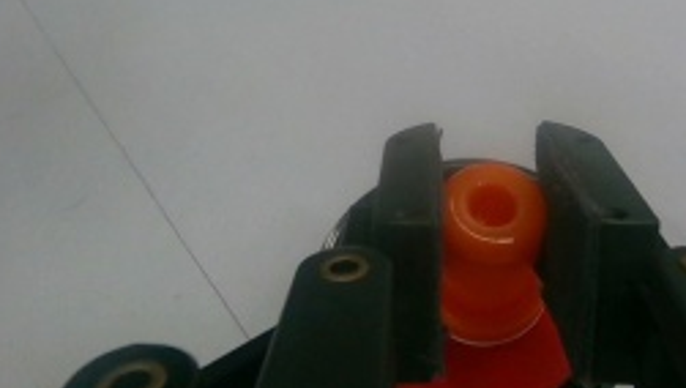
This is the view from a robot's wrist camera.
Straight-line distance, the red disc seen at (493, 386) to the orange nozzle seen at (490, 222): 0.040 meters.
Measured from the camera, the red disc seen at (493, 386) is 0.113 meters away.
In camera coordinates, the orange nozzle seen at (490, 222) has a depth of 0.091 meters.
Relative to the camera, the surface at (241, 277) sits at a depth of 0.154 meters.
